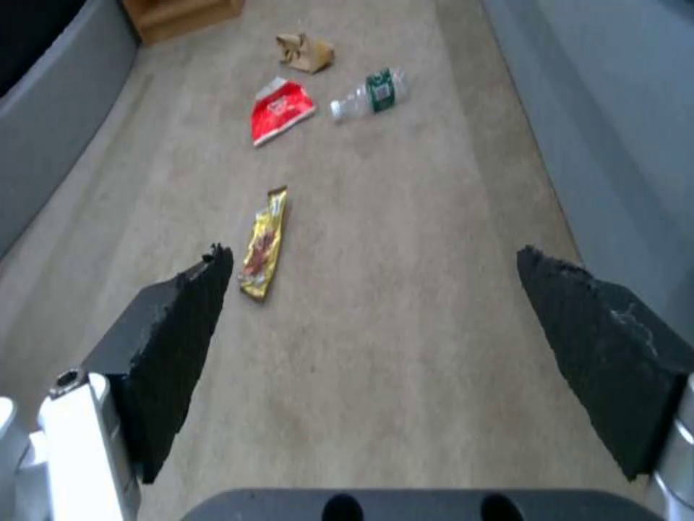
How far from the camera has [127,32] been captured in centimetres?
129.6

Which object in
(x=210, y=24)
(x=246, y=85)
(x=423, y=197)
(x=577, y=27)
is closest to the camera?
(x=577, y=27)

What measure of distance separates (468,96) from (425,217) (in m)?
0.28

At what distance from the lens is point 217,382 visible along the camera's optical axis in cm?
56.5

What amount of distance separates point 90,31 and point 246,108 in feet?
2.01

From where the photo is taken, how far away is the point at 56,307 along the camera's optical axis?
0.74 meters

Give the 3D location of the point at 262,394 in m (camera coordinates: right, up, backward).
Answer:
(-0.130, -0.152, -0.536)

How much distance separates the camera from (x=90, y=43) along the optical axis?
1.11m

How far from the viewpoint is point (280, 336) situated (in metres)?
0.58

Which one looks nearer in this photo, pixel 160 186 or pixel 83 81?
pixel 160 186

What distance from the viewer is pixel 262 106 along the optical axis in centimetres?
86.3

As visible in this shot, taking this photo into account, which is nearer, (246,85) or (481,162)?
(481,162)

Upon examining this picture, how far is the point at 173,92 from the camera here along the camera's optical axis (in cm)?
112.0

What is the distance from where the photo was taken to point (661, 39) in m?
0.31

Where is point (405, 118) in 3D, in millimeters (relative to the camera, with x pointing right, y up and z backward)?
(130, 242, -787)

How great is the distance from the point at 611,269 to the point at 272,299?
19.79 inches

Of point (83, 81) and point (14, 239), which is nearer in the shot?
point (14, 239)

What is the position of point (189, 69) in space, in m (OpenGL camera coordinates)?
(-0.536, 0.487, -1.179)

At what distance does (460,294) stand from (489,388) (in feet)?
0.39

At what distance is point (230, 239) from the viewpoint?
2.370 ft

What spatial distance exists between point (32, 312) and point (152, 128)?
485 mm

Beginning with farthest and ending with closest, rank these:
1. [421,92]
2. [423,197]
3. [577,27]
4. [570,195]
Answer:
[421,92], [423,197], [570,195], [577,27]

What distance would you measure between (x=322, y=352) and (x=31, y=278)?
2.431 ft
